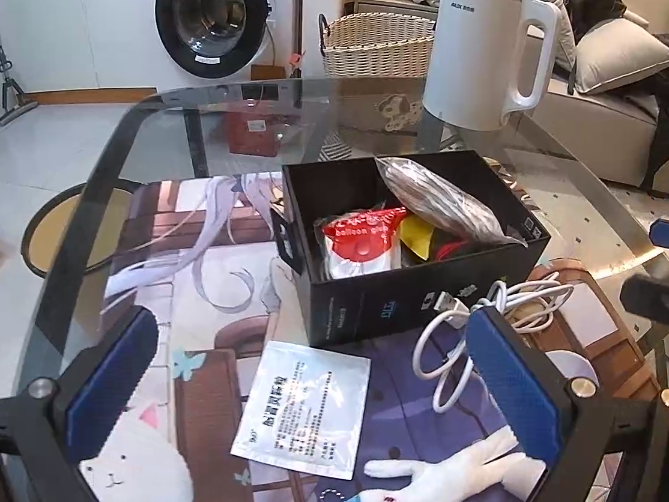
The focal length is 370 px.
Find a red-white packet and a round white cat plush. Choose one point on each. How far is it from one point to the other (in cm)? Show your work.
Red-white packet: pixel (360, 238), depth ≈ 25.4 cm
Round white cat plush: pixel (135, 481), depth ≈ 15.4 cm
Offset across the image ≈ 20.0 cm
Depth offset = 25.4 − 15.4 = 10.0 cm
Total distance = √(offset across the image² + depth offset²) = √(20.0² + 10.0²) = 22.4 cm
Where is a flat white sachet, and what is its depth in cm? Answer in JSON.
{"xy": [303, 409], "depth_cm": 20.4}
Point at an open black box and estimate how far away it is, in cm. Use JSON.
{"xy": [411, 301], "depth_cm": 22.6}
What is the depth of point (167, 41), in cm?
126.2
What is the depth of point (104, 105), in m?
1.648
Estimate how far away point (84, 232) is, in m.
0.325
